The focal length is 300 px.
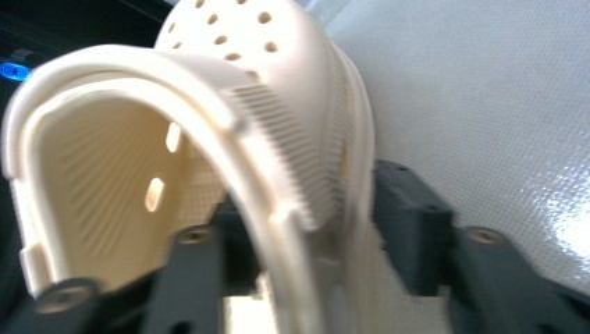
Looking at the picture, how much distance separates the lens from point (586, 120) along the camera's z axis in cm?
9.9

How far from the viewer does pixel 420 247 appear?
6.8 cm

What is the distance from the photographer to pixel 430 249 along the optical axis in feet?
0.226

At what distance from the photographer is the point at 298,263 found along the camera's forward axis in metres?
0.071

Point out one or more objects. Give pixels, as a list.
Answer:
- cream clog [209,125]

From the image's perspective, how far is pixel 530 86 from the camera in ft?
0.373
